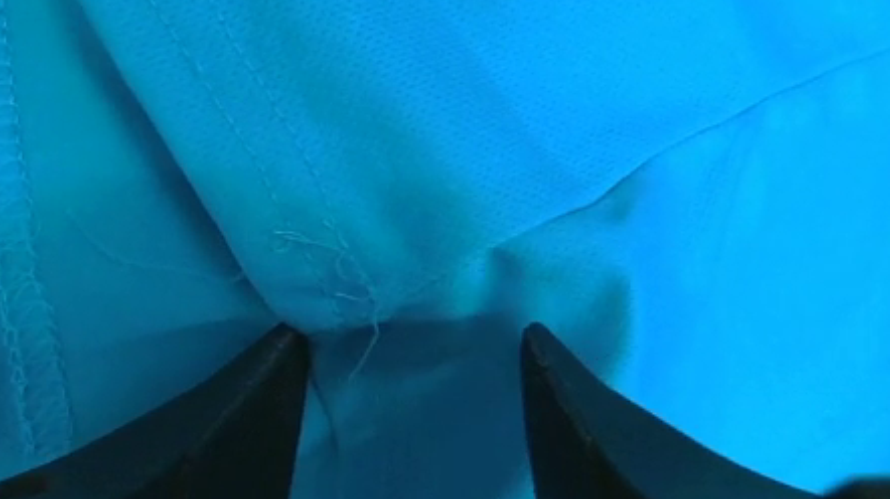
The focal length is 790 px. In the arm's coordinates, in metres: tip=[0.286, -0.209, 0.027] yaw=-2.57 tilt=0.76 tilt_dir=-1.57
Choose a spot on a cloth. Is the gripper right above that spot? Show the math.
Cloth: at (671, 55)
Going straight down, the gripper lands at: (398, 332)
Gap right in the image ≈ 0.065 m
Gap up in the image ≈ 0.051 m
Image right, in the arm's axes = (cos(yaw), sin(yaw)) = (cos(-2.57), sin(-2.57)) = (-0.841, -0.541)
Image up, in the arm's axes = (-sin(yaw), cos(yaw)) = (0.541, -0.841)
Move = gap right * image right + gap up * image up = 0.065 * (-0.841, -0.541) + 0.051 * (0.541, -0.841) = (-0.027, -0.078) m
Goal = tip + move = (0.286, -0.209) + (-0.027, -0.078) = (0.259, -0.287) m
Distance to move = sqrt((-0.027)^2 + (-0.078)^2) = 0.083 m
Lined up (within 0.02 m)? 0.083 >= 0.02, so no
